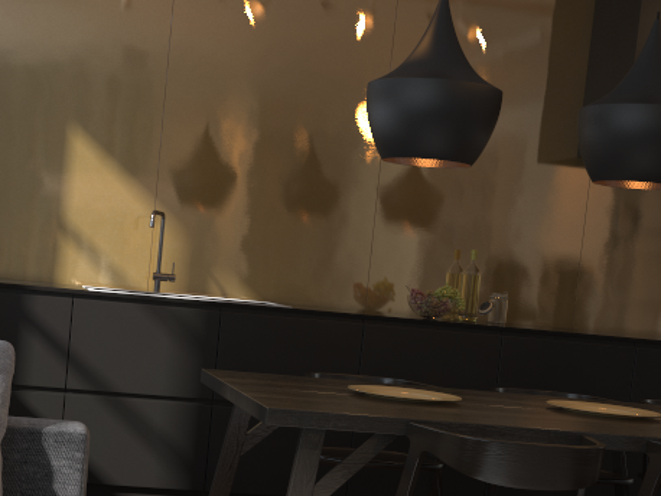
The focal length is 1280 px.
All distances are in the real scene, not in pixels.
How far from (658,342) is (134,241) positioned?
2421 mm

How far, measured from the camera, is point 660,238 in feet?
21.9

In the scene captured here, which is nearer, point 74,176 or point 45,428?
point 45,428

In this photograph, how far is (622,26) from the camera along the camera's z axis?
627 cm

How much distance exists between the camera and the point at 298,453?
343 cm

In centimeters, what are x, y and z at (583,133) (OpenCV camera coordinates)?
(78, -35, 419)

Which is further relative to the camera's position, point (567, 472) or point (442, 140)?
point (442, 140)

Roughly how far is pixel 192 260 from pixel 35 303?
1054 millimetres

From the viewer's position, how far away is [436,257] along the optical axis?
20.9ft

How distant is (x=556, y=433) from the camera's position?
3.55 metres

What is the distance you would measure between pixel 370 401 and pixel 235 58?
2.74 m

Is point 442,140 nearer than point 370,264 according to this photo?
Yes

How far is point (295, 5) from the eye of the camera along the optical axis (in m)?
6.20

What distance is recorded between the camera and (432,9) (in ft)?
20.9

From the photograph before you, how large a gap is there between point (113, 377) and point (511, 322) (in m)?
2.17

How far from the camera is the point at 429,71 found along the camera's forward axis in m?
3.91

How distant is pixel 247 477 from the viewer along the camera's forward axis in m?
5.43

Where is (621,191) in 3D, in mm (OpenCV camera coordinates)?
(1428, -270, 6628)

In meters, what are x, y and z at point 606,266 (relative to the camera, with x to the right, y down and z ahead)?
(1.37, 0.10, 6.61)

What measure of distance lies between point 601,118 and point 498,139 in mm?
2352

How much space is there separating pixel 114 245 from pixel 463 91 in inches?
101

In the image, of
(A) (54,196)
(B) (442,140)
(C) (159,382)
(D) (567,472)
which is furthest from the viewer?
(A) (54,196)

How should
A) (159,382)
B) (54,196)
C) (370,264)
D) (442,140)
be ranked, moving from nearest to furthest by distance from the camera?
1. (442,140)
2. (159,382)
3. (54,196)
4. (370,264)
